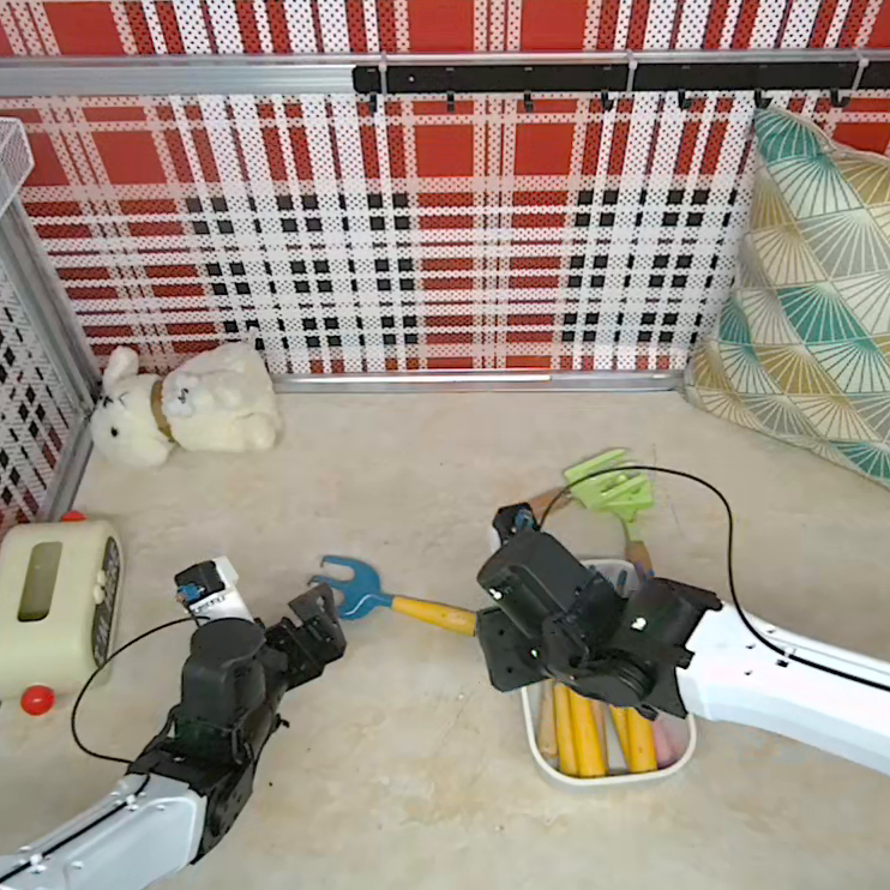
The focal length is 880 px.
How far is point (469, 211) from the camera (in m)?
1.086
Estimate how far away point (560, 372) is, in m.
1.288
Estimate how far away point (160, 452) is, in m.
1.104
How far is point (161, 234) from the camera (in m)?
1.103
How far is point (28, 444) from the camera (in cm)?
112.8
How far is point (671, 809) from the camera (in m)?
0.867
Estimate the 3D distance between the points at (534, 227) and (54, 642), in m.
0.726
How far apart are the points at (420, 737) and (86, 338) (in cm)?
73.7
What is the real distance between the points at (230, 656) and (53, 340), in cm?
68.7
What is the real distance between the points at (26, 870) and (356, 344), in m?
0.880
